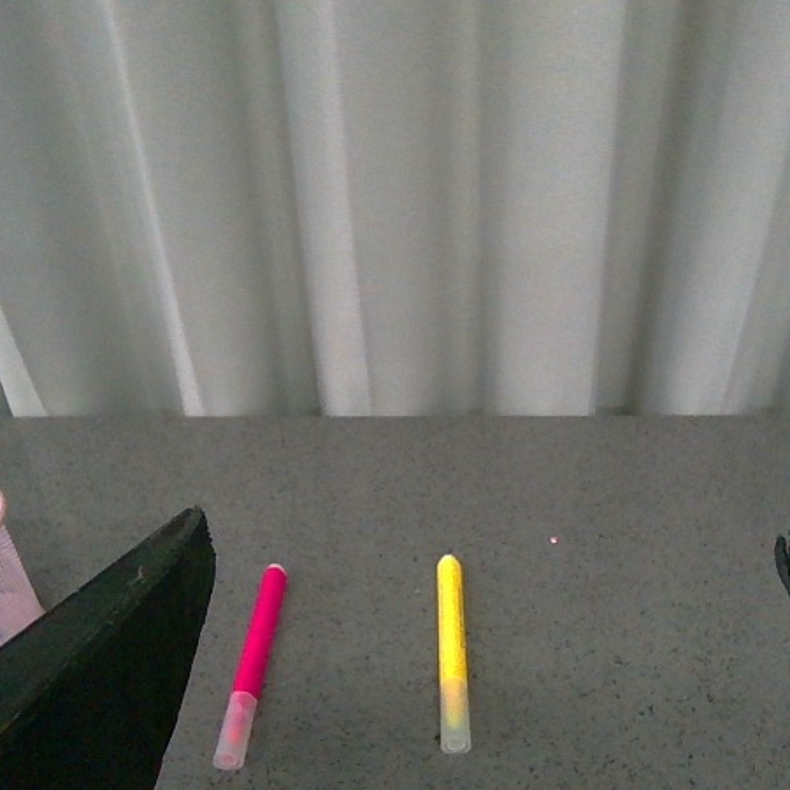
**Question:** In this image, how far are the gripper's fingertips from the pink pen?
**Answer:** 0.366 m

